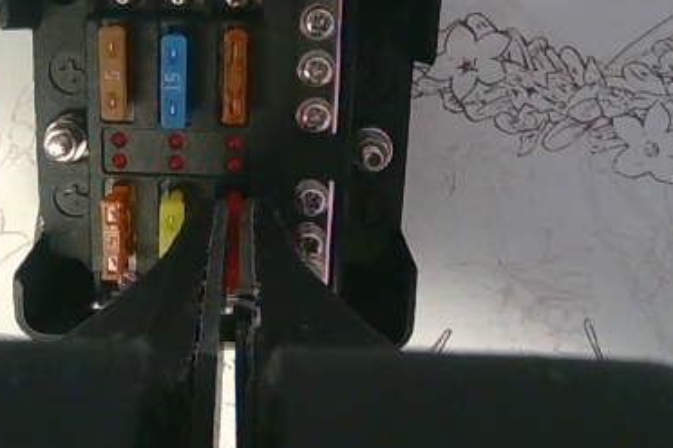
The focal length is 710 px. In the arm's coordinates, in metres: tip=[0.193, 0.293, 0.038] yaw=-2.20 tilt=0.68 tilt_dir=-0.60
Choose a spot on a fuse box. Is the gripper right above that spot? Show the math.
Fuse box: at (237, 78)
Spot straight below the gripper: (222, 175)
Gap right in the picture: about 0.005 m
Gap up in the picture: about 0.029 m
Picture right, in the arm's axes = (cos(yaw), sin(yaw)) = (cos(-2.20), sin(-2.20)) = (-0.589, -0.808)
Picture up, in the arm's axes = (-sin(yaw), cos(yaw)) = (0.808, -0.589)
Move = gap right * picture right + gap up * picture up = 0.005 * (-0.589, -0.808) + 0.029 * (0.808, -0.589) = (0.020, -0.021) m
Target = tip + move = (0.193, 0.293) + (0.020, -0.021) = (0.213, 0.272) m
Length of the move = sqrt(0.020^2 + (-0.021)^2) = 0.029 m
Lined up (within 0.02 m)? 0.029 >= 0.02, so no
